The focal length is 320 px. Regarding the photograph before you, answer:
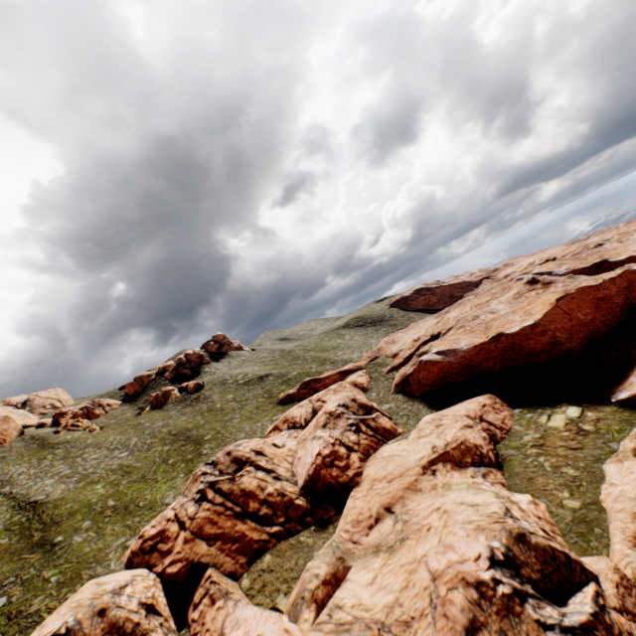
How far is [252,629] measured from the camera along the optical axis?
22.0 m

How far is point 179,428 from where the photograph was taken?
59062 mm

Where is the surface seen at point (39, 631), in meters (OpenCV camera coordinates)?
(-19.02, 21.40, 21.70)

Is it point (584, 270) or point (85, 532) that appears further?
point (584, 270)

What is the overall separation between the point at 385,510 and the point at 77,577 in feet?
103

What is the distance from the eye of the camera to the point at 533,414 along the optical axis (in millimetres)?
36750

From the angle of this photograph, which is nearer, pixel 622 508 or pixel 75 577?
pixel 622 508

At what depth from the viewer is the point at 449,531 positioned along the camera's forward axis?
66.2 feet

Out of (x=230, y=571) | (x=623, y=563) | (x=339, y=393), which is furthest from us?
(x=339, y=393)

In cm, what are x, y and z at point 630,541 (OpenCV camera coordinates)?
(1993, 1423, 2028)

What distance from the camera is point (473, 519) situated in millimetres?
20172

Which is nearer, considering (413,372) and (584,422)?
(584,422)

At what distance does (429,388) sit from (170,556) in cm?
3789

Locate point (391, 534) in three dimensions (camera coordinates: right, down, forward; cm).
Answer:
(587, 1737, 2556)

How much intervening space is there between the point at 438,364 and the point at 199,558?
1444 inches

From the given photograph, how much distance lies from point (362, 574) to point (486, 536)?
10.3m

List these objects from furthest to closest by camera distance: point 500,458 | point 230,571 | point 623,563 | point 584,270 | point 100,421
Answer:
point 100,421
point 584,270
point 500,458
point 230,571
point 623,563

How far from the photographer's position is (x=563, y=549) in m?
18.9

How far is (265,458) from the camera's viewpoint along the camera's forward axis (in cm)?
3744

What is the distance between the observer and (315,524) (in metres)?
31.0

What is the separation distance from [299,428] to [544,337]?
36.1 meters

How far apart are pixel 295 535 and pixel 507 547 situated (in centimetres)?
1942

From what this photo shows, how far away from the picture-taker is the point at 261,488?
33.0 m
